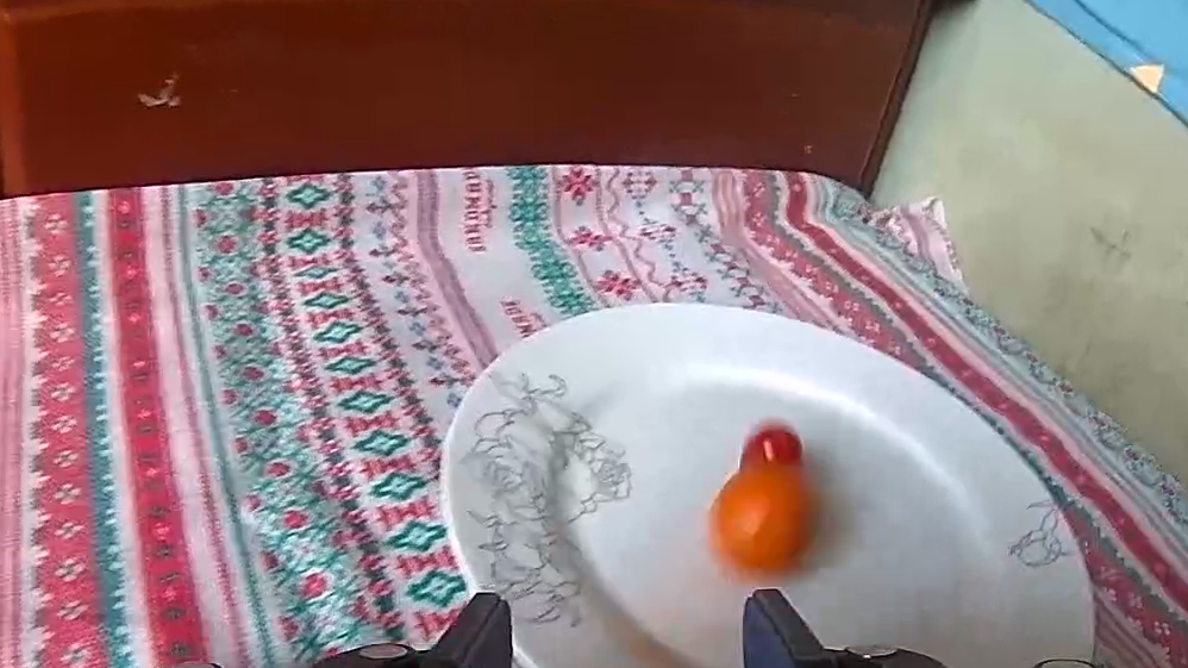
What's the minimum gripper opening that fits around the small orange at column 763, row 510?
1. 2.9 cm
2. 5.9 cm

1. 2.9 cm

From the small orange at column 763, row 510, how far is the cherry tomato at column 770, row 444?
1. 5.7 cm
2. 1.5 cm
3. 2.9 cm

3. 2.9 cm

